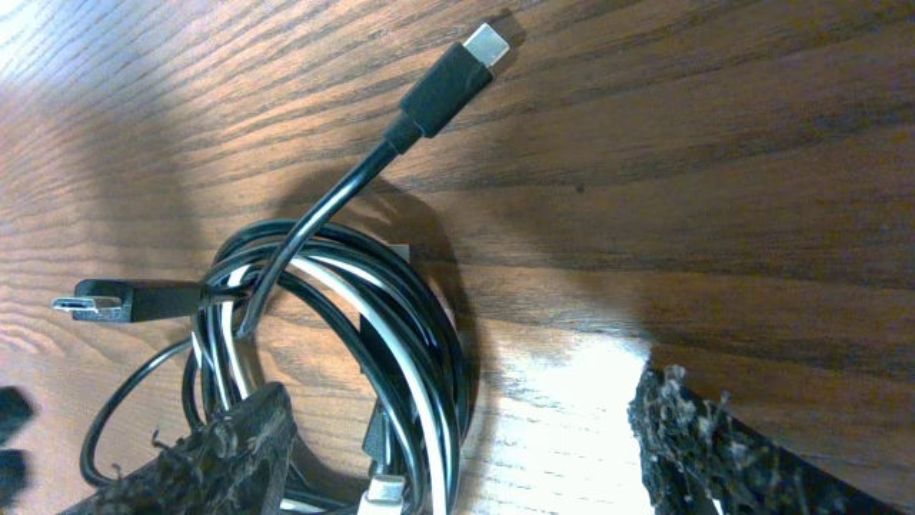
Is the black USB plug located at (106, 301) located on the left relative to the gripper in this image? yep
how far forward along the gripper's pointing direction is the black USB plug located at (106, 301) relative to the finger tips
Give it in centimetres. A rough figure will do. roughly 3 cm
